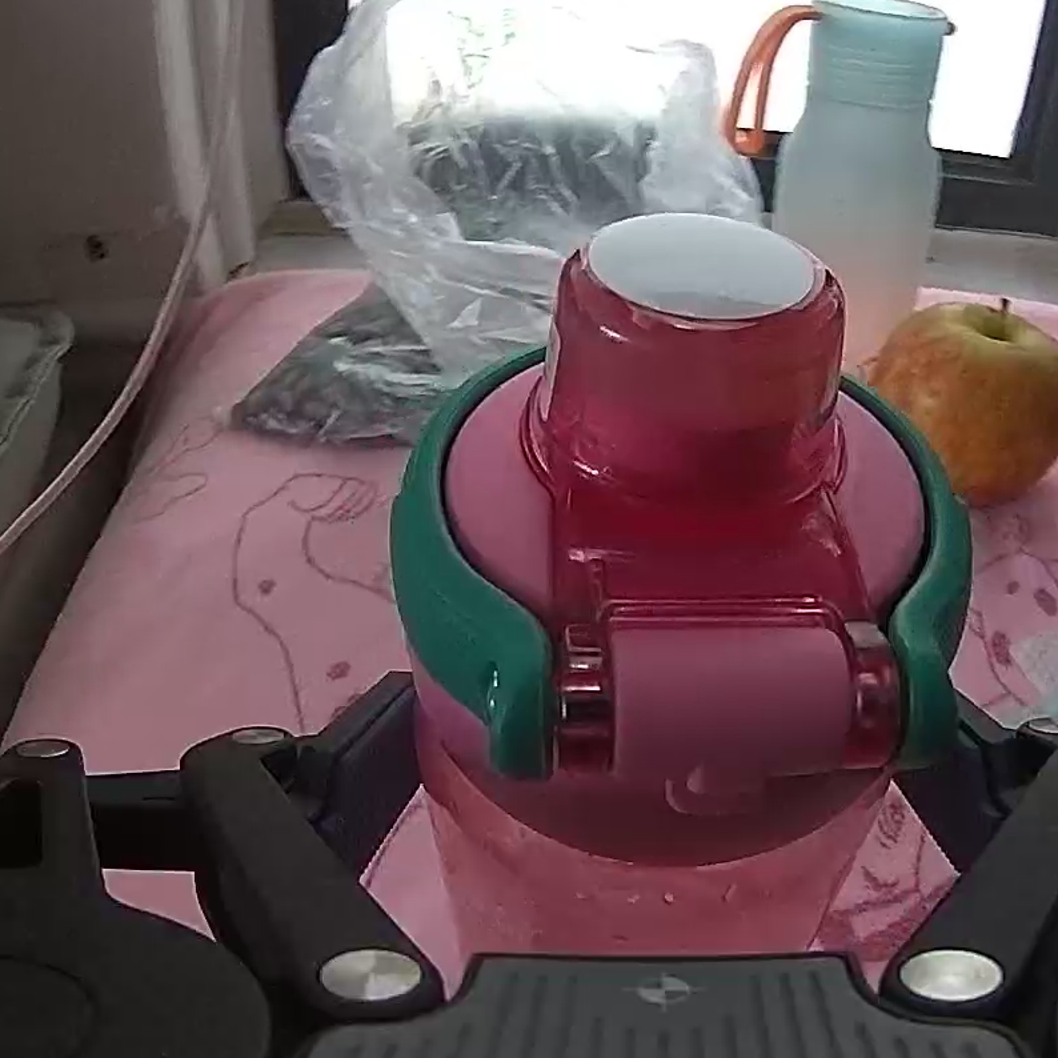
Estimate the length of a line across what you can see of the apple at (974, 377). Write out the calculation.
Physical size ~ 7.8 cm
Opposite edges: (919, 308), (1049, 470)
Size in the image = sqrt((1049 - 919)**2 + (470 - 308)**2) = 208 px
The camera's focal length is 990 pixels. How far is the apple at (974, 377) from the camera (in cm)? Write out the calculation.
Distance from the camera = focal length * physical size / size in the image = 990 * 7.8 / 208 = 37.1 cm
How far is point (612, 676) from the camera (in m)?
0.090
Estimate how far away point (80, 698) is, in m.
0.263
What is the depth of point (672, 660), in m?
0.090
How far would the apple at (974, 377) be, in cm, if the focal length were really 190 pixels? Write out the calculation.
Distance from the camera = focal length * physical size / size in the image = 190 * 7.8 / 208 = 7.1 cm
